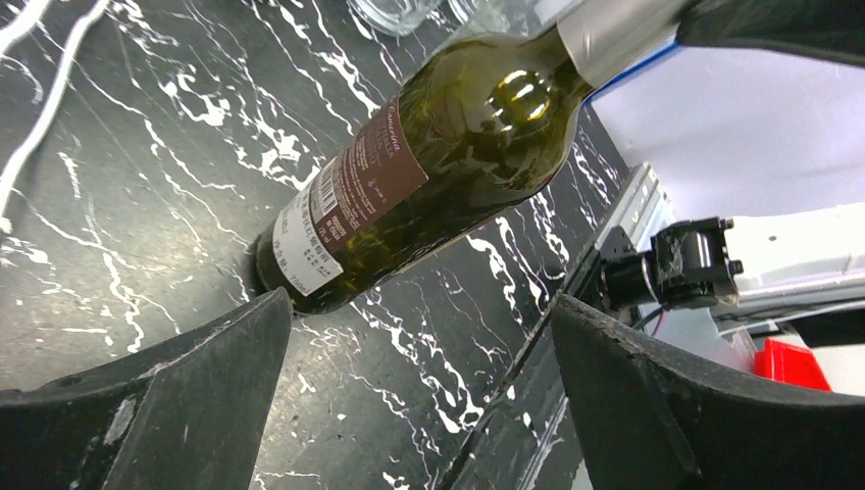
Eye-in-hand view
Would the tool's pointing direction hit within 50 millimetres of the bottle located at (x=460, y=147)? Yes.
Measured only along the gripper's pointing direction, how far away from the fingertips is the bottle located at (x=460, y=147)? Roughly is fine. 54 millimetres.
